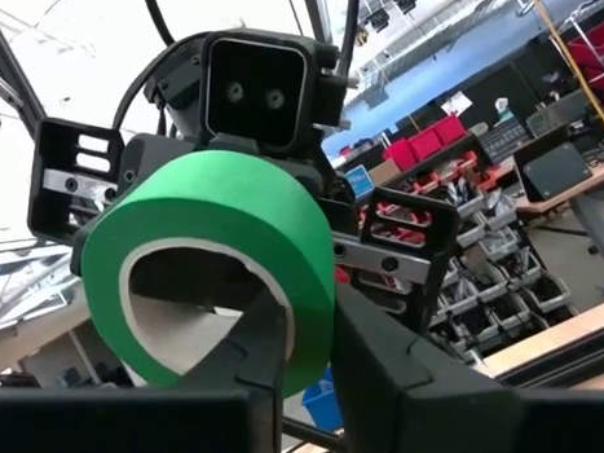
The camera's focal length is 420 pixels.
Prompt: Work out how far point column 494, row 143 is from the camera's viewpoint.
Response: around 400.8 cm

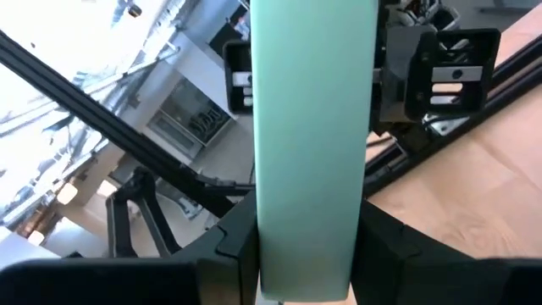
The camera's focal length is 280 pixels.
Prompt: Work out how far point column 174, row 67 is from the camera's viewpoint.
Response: around 454.0 cm

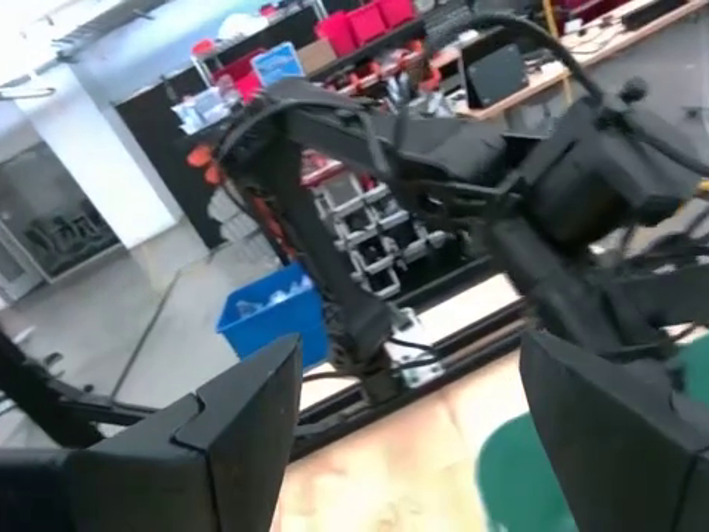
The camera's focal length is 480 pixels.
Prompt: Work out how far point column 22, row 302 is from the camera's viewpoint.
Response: around 492.1 cm

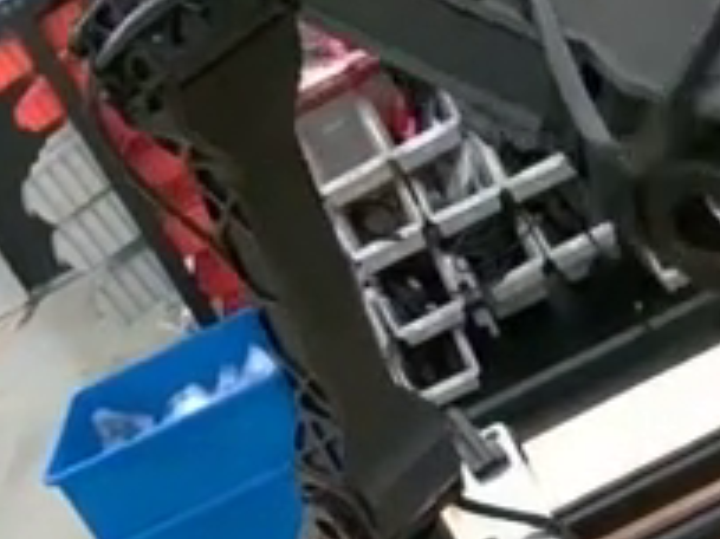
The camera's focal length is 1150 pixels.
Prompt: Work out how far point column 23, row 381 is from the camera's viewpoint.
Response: around 378.8 cm

